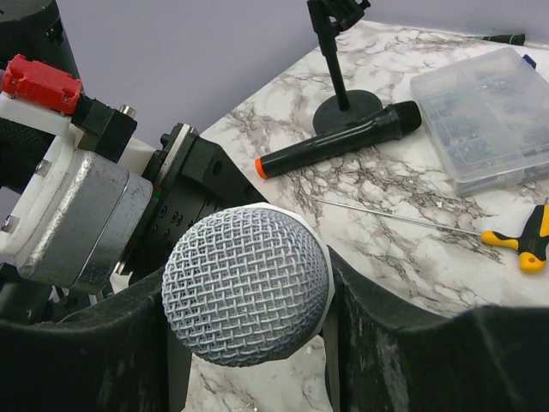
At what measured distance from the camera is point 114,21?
1.812 ft

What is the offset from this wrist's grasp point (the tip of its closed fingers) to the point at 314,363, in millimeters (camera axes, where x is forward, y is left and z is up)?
(186, -43, -136)

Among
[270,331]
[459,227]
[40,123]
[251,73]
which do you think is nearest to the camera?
[270,331]

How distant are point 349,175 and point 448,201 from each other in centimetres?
13.2

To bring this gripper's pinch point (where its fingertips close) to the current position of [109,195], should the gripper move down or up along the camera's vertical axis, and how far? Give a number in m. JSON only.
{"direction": "up", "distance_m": 0.025}

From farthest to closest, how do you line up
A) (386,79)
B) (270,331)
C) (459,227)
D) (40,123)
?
1. (386,79)
2. (459,227)
3. (40,123)
4. (270,331)

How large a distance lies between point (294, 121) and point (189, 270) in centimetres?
53.1

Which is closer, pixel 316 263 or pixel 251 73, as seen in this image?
pixel 316 263

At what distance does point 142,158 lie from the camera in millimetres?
168

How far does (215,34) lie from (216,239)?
2.164 feet

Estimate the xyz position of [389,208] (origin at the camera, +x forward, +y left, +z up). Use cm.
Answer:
(41.4, -13.9, 0.0)

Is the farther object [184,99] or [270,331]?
[184,99]

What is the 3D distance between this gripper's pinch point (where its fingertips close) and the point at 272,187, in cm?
36.6

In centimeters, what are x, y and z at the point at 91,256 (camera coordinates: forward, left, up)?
(14.4, 8.0, -2.1)

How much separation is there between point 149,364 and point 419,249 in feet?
1.116

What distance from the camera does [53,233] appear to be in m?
0.133

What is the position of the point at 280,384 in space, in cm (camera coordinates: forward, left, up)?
(33.4, -0.3, -17.7)

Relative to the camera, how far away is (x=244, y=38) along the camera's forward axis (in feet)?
2.246

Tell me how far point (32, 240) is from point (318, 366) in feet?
0.926

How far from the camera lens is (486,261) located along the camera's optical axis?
13.13 inches

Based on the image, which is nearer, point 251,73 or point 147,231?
point 147,231

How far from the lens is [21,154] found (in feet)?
0.579

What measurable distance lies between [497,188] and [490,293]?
0.128m

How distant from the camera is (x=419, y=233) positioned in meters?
0.379

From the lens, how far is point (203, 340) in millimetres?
91

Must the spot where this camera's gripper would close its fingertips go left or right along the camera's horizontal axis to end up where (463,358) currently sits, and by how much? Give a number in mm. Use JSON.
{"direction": "right", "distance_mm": 29}

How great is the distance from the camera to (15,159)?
17.9cm
